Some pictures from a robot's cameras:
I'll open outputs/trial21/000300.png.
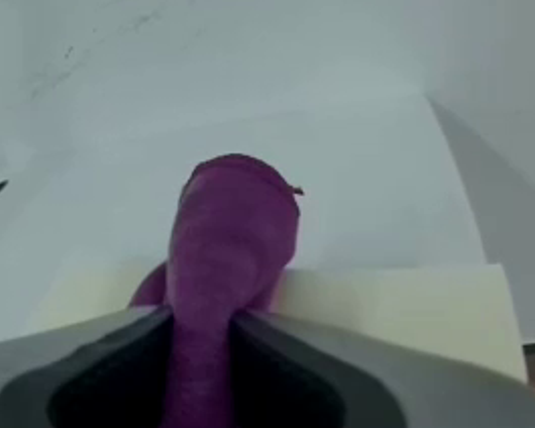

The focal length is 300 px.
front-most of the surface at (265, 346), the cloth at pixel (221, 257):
The surface at (265, 346)
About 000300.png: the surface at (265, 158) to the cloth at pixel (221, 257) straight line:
22.6 cm
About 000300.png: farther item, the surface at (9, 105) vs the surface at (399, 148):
The surface at (9, 105)
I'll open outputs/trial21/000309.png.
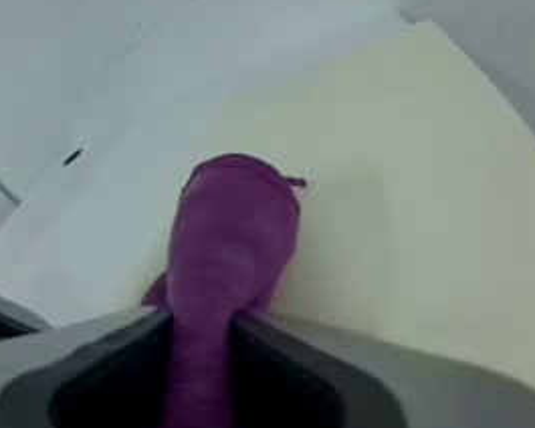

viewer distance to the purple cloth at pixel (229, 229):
11.4 cm
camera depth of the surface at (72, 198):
50.4 cm
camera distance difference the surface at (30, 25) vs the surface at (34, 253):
8.7 cm
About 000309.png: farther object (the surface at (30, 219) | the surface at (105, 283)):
The surface at (30, 219)
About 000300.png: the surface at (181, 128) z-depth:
42.5 cm
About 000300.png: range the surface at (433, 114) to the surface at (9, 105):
73.0 cm
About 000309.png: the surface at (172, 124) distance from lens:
52.0 cm
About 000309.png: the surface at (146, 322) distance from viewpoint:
9.2 cm
